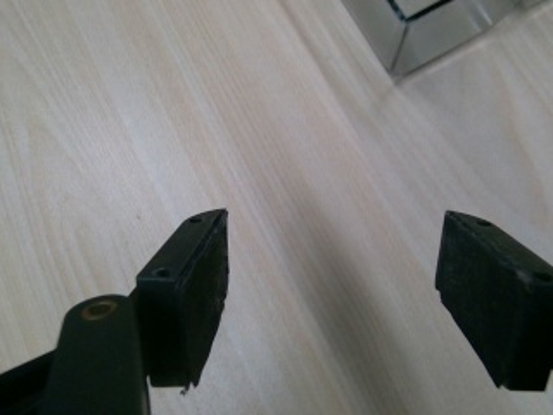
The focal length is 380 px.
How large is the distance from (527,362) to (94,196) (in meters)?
0.164

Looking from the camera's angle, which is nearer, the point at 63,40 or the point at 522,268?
the point at 522,268

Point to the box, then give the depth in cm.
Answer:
(432, 30), 12.6 cm

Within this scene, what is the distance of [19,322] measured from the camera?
16.4 centimetres

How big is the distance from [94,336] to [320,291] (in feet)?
0.337

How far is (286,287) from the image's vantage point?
15.3cm

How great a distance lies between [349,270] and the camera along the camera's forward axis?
0.495 feet

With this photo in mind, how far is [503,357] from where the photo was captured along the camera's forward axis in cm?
7.0

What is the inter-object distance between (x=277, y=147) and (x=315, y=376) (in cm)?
9.4

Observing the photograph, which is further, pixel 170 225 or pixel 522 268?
pixel 170 225

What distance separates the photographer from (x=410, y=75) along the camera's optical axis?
15.8 centimetres

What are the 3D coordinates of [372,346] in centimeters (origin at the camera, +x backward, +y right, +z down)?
(-14.7, 3.8, 5.5)

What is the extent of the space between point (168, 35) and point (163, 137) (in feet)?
0.157

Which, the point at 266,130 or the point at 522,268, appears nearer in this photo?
the point at 522,268

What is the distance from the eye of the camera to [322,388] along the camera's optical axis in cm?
14.7

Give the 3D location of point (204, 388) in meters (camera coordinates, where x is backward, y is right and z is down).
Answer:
(-0.152, -0.029, 0.073)

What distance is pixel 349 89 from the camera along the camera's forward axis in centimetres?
16.0

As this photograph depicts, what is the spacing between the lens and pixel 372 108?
6.21 inches
